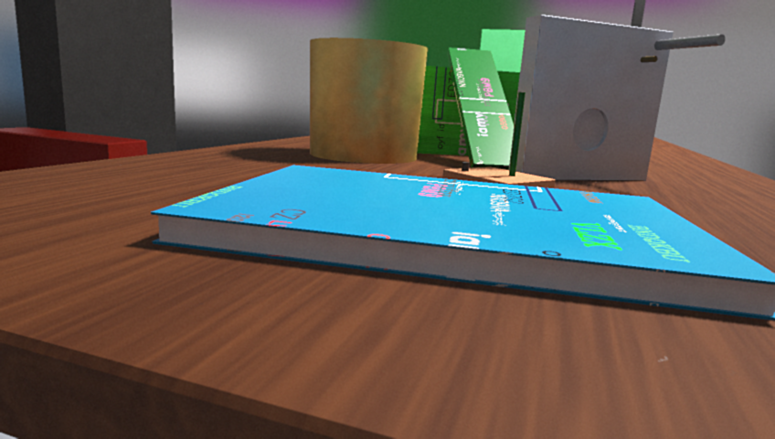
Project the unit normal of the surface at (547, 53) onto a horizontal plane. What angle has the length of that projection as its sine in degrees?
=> 90
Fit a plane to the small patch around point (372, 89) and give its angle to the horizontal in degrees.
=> 89
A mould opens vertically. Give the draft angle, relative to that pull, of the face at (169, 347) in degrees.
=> 90
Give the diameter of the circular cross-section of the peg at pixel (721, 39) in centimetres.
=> 0.8
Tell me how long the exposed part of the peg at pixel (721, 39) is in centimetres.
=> 5.8
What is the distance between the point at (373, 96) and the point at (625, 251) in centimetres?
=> 30.7
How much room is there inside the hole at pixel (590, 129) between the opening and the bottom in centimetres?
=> 0.4
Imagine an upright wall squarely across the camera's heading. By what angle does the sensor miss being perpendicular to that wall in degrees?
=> 76
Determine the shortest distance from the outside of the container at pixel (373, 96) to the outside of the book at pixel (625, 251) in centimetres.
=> 12.9
